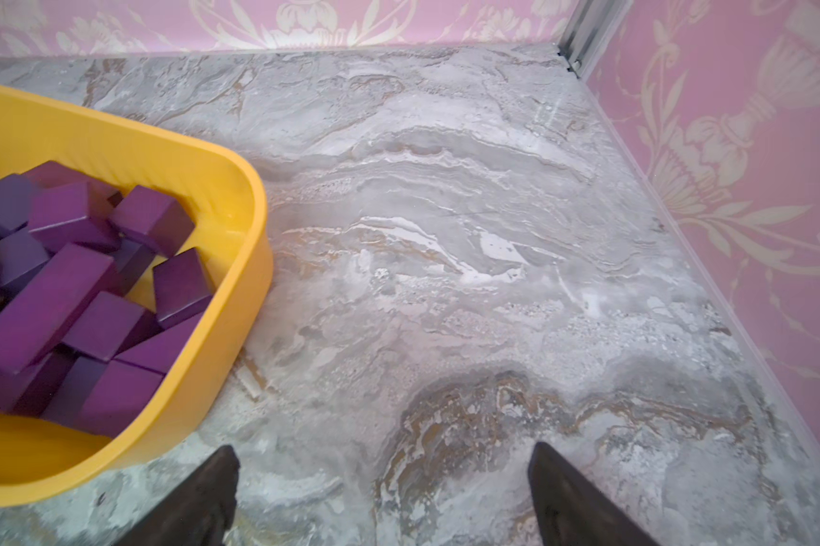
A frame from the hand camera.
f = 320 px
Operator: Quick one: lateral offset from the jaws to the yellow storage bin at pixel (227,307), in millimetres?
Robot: left 69 millimetres
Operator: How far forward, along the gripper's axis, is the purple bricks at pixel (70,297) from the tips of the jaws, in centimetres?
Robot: 8.2 centimetres
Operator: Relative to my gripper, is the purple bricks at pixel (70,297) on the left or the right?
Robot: left
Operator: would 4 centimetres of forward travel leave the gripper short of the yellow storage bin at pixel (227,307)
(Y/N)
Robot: Y
